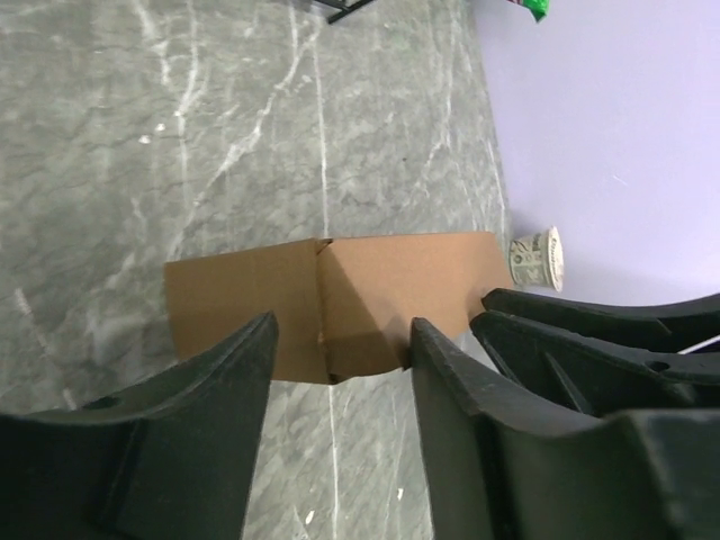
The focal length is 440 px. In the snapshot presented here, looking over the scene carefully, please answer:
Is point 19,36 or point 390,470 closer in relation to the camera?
point 19,36

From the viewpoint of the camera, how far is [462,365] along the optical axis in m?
0.099

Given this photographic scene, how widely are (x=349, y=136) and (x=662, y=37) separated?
17.62 inches

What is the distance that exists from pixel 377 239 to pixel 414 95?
11.71 inches

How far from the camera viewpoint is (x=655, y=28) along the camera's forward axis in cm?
51.5

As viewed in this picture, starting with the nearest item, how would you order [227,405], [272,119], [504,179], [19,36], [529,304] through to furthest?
[227,405] → [19,36] → [529,304] → [272,119] → [504,179]

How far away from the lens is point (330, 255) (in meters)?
0.150

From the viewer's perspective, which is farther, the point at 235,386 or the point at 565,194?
the point at 565,194

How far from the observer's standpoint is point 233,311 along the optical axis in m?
0.175

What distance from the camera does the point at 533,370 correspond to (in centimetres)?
20.7

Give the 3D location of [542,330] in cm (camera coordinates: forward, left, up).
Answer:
(20.3, -8.5, -2.6)

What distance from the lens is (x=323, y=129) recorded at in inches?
11.86

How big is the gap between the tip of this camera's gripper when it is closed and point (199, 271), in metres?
0.071

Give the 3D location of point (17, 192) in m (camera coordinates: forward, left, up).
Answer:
(0.156, 0.122, 0.029)

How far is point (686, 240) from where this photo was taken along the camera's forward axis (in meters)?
0.575

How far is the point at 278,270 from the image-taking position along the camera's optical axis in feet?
0.522

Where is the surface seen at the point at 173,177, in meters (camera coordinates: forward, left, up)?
(0.206, 0.087, 0.045)

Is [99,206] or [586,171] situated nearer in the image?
[99,206]

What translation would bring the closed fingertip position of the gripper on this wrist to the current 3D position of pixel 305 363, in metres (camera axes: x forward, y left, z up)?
(0.005, 0.013, -0.014)

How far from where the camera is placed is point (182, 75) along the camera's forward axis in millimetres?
214

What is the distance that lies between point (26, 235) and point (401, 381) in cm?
27.4

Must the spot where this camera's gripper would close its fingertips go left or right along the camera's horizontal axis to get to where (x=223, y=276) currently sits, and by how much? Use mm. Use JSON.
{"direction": "left", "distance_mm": 48}

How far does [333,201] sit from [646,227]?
503 millimetres

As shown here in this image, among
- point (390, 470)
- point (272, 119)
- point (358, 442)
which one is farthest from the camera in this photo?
point (390, 470)

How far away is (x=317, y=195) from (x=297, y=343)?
6.11 inches

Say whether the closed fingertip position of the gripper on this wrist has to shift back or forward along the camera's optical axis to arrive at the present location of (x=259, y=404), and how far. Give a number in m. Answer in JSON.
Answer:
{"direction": "back", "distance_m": 0.028}

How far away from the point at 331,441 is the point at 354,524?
0.215ft
